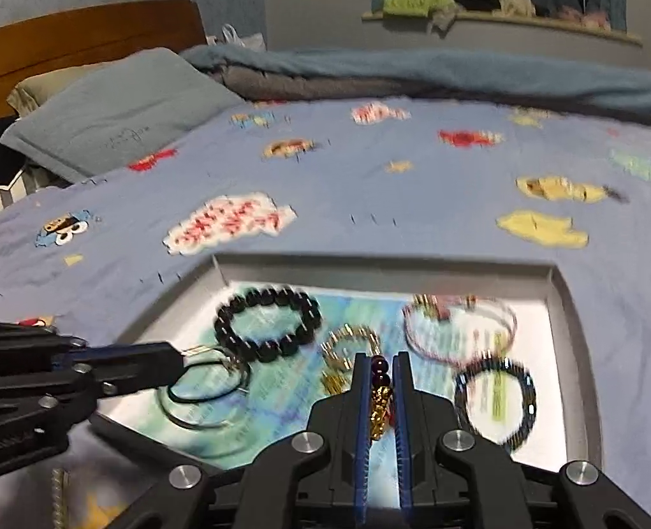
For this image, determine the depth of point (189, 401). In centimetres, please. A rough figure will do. 24 cm.
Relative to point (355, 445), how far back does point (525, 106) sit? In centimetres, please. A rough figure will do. 85 cm.
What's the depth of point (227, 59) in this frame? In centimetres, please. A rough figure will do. 126 cm.
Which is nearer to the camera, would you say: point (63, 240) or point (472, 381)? Point (472, 381).
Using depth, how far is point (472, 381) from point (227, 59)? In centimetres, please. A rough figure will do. 140 cm.
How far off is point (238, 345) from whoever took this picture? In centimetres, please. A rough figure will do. 27 cm.
